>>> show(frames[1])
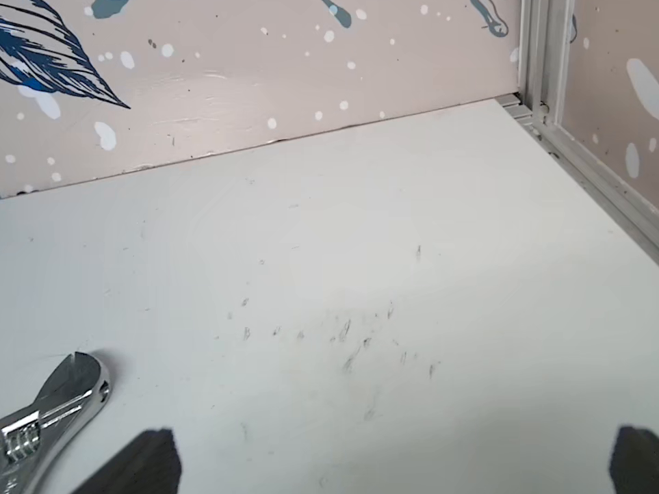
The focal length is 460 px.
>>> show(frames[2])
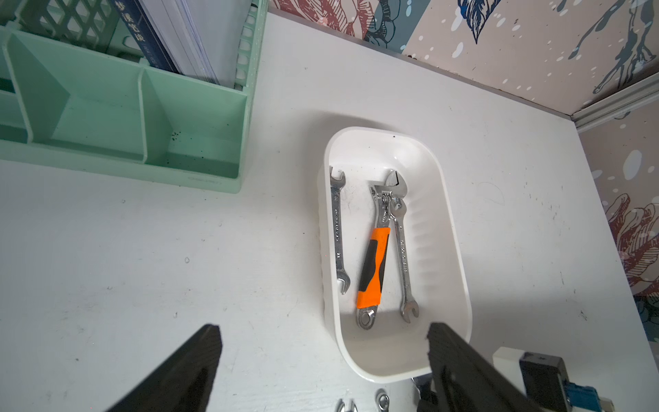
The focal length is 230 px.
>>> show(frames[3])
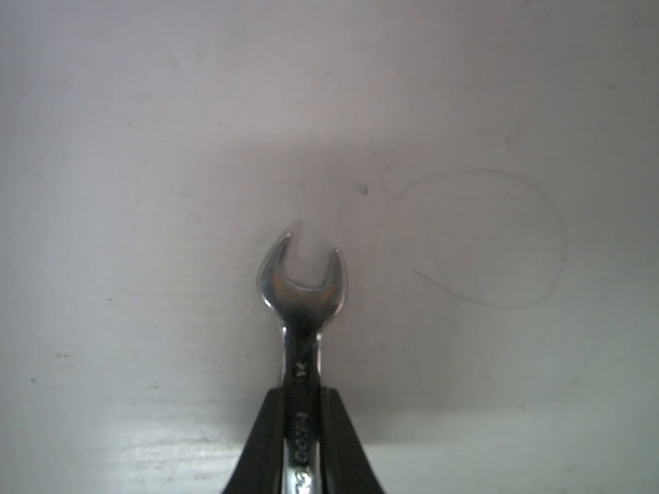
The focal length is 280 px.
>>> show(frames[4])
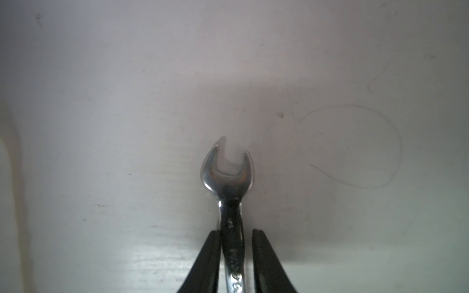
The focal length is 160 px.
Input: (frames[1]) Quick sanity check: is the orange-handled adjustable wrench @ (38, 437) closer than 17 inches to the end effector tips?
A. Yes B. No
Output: A. Yes
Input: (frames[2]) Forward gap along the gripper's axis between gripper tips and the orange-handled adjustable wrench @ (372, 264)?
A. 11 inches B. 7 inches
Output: B. 7 inches
